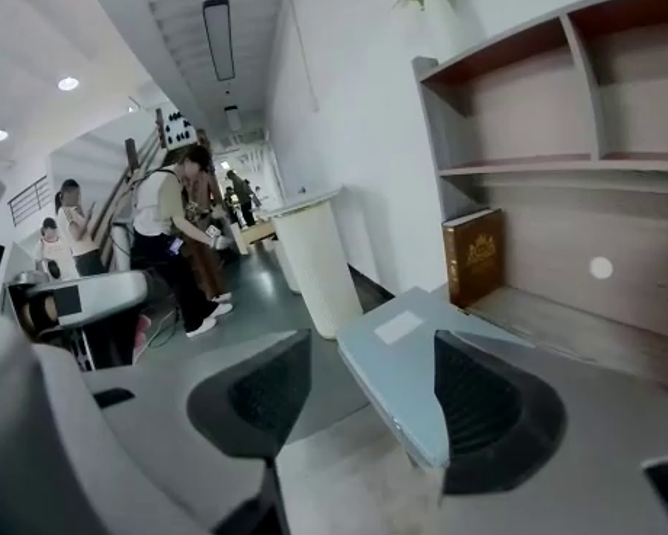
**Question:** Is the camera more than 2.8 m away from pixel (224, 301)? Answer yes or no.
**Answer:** no

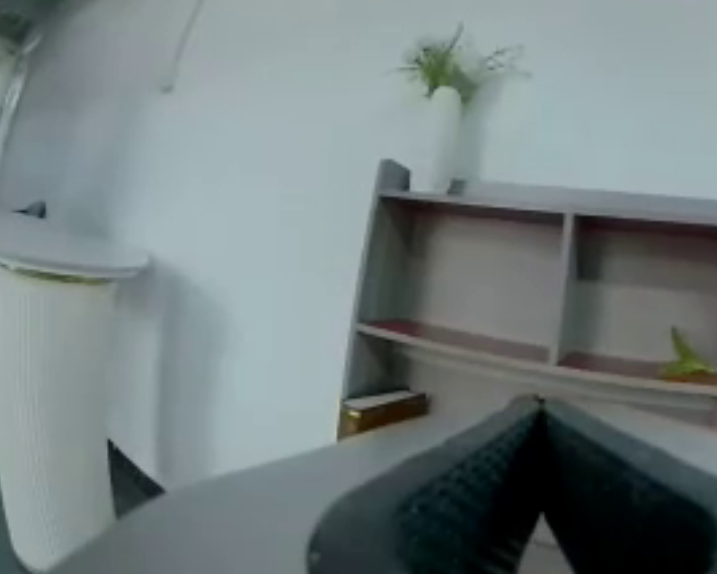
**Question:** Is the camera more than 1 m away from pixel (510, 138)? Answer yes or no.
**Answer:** no

